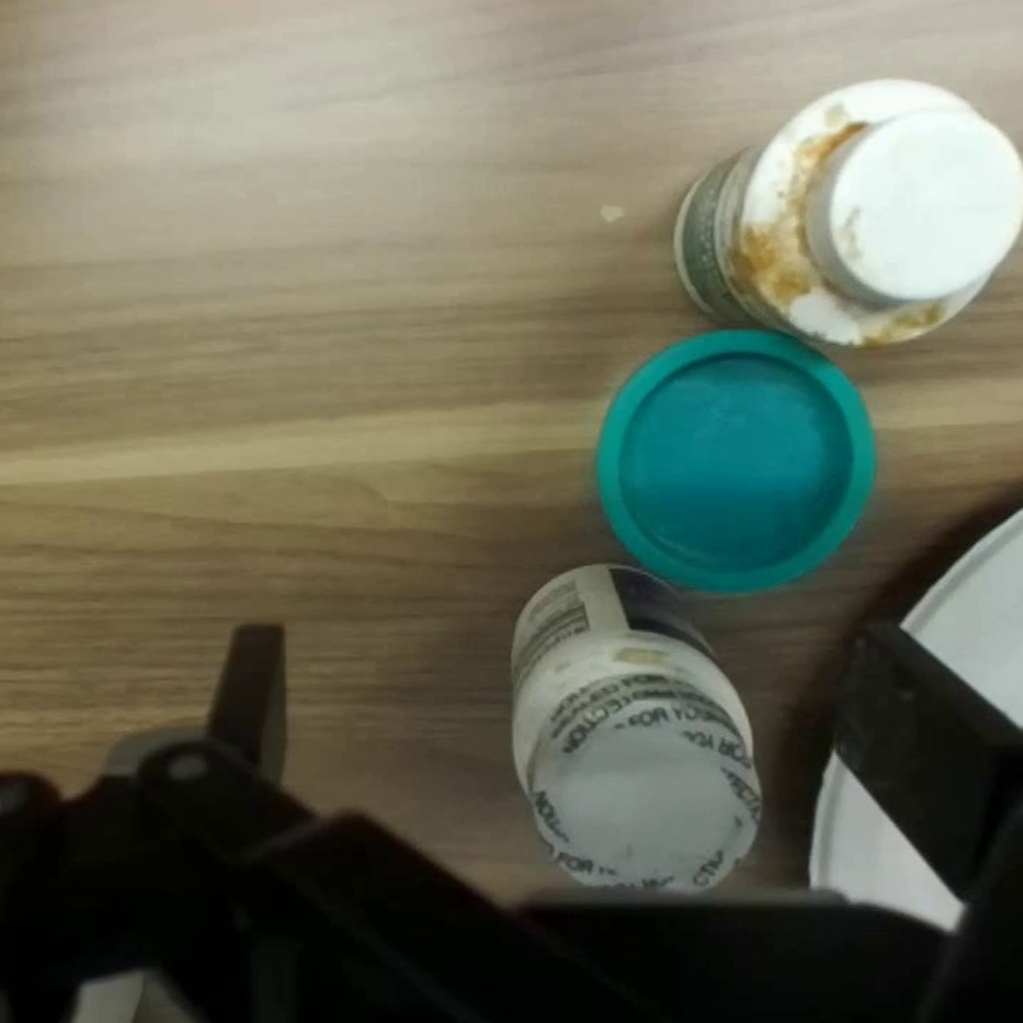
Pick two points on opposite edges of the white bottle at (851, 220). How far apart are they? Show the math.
True span ≈ 4.1 cm
Opposite edges: (787, 123), (925, 331)
Span in pixels = sqrt((925 - 787)^2 + (331 - 123)^2) = 250 px
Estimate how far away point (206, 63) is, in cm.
24.9
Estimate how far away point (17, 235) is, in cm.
26.4
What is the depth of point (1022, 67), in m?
0.23
